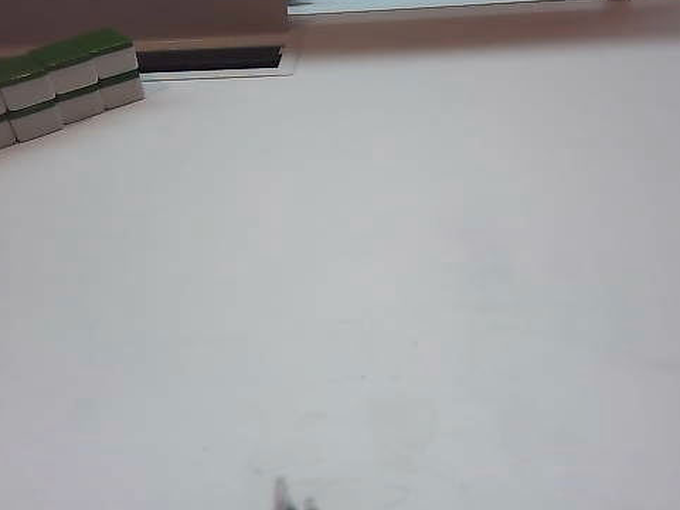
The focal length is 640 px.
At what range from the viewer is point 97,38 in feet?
1.620

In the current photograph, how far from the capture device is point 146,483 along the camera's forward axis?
23.5 cm

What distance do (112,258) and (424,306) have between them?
0.554 ft

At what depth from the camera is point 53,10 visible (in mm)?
618

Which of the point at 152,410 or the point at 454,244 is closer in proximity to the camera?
the point at 152,410

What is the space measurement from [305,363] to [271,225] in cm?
10.7

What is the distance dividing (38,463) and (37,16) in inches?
20.21

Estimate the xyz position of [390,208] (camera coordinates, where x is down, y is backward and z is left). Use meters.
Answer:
(-0.026, -0.365, -0.029)

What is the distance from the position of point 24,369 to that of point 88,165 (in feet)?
0.602

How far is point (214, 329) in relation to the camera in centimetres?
29.7

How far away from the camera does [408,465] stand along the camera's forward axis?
233mm

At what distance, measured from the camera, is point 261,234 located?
35.4 cm

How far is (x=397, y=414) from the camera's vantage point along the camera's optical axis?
250mm

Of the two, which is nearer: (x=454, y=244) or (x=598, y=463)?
(x=598, y=463)

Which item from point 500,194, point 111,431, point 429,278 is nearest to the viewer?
point 111,431

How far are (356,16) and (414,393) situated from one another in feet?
1.582

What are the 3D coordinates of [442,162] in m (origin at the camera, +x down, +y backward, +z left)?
(-0.058, -0.402, -0.064)

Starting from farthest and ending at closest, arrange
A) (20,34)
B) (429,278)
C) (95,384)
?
(20,34), (429,278), (95,384)

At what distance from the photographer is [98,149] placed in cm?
44.9

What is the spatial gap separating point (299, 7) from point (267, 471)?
550mm

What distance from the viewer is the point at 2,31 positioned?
2.070 feet

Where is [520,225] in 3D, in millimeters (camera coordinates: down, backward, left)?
(-16, -342, -97)
